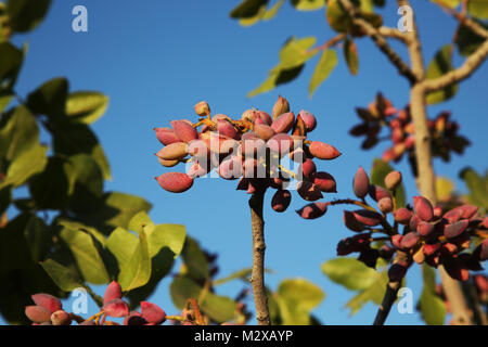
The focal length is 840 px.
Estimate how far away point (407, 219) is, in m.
0.573
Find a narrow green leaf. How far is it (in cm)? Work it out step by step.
Location: (137, 267)
Endpoints: (128, 291), (146, 236)
Size in pixels = sqrt((146 - 128)**2 + (291 - 236)**2) = 58 px
True size ~ 4.0 cm
Depth = focal length * true size / size in pixels = 840 * 4.0 / 58 = 57.9 cm
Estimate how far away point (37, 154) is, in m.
0.785
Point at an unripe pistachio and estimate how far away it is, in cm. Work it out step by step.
Location: (360, 183)
Endpoints: (360, 197), (361, 167)
Size in pixels = sqrt((361 - 360)**2 + (197 - 167)**2) = 30 px
True size ~ 2.1 cm
Depth = focal length * true size / size in pixels = 840 * 2.1 / 30 = 58.8 cm
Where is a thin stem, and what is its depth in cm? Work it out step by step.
Location: (258, 259)
Endpoints: (256, 192), (261, 324)
Size in pixels = sqrt((261 - 256)**2 + (324 - 192)**2) = 132 px
True size ~ 7.6 cm
Depth = focal length * true size / size in pixels = 840 * 7.6 / 132 = 48.4 cm
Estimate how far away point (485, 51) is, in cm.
85.8
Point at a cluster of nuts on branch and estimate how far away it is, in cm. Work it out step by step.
Location: (249, 153)
Endpoints: (156, 136), (338, 155)
Size in pixels = sqrt((338 - 156)**2 + (155 - 136)**2) = 183 px
True size ~ 10.9 cm
Depth = focal length * true size / size in pixels = 840 * 10.9 / 183 = 50.0 cm
